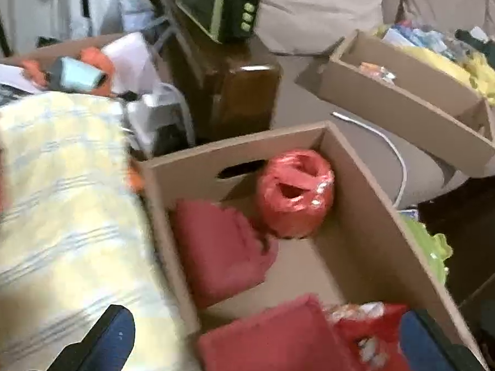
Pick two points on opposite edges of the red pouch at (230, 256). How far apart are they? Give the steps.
True size ≈ 10.7 cm
Edge pixels: (212, 203), (242, 291)
Size in the image = √((242 − 212)² + (291 − 203)²) = 93 px
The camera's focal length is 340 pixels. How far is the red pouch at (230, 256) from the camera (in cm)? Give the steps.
Distance from the camera = focal length × true size ÷ size in the image = 340 × 10.7 ÷ 93 = 39.1 cm
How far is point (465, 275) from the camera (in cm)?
100.2
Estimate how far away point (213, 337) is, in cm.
24.5
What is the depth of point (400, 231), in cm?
34.1
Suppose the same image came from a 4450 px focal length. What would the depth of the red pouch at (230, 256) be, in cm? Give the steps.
Distance from the camera = focal length × true size ÷ size in the image = 4450 × 10.7 ÷ 93 = 512.0 cm
